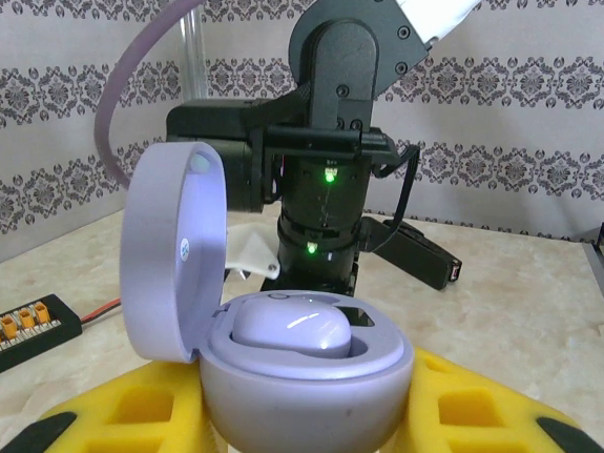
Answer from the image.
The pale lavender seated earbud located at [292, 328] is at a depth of 3.1 in.
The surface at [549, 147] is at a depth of 24.2 in.
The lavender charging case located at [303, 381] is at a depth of 2.7 in.
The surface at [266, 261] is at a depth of 12.3 in.
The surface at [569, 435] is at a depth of 2.4 in.
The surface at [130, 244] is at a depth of 2.6 in.
